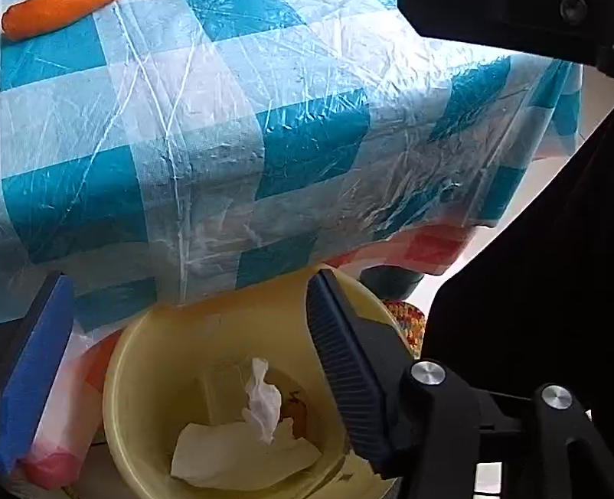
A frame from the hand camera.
Q1. So how far away from us is the surface at (x=401, y=122) in this picture, in millimeters?
A1. 229 mm.

Q2. Give me the depth of the surface at (x=445, y=84). Use millimeters.
A2. 227 mm.

Q3. The surface at (x=472, y=87) to the surface at (x=362, y=428), how far, in millimeters?
A3. 213 mm.

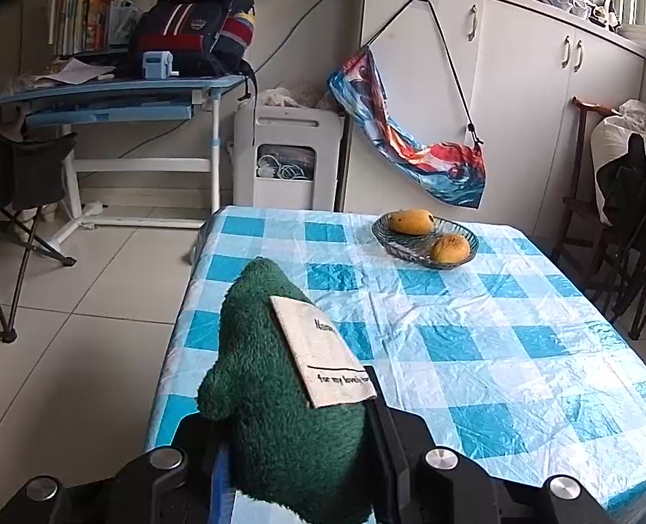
Q4. So how far away from us is the surface at (x=121, y=271) in this picture, in millimeters?
A4. 1218 mm.

Q5. Give me the depth of the surface at (x=365, y=476). Use millimeters.
A5. 85 mm.

Q6. The surface at (x=479, y=56) to the surface at (x=6, y=385), how far, in millimeters?
A6. 1659 mm.

